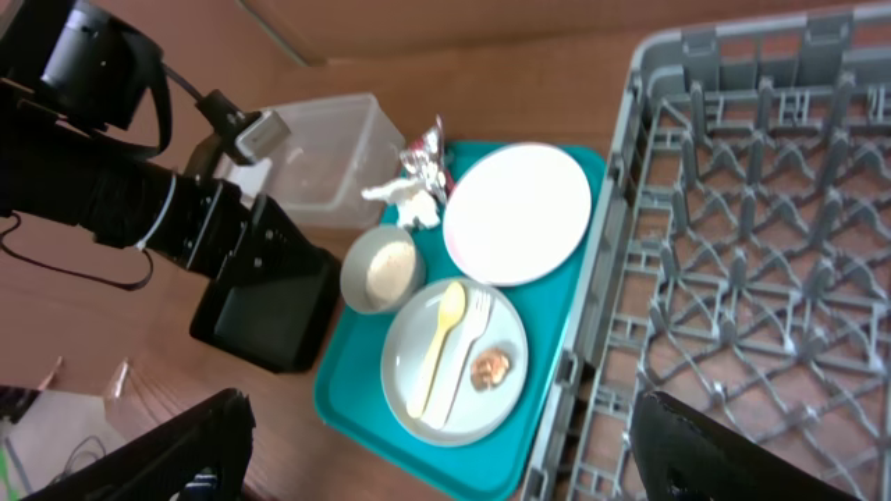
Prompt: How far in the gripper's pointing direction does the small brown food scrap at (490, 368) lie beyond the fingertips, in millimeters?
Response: 315 mm

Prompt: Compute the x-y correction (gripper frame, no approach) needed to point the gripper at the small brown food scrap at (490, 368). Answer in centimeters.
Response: 5.0 cm right / 24.6 cm down

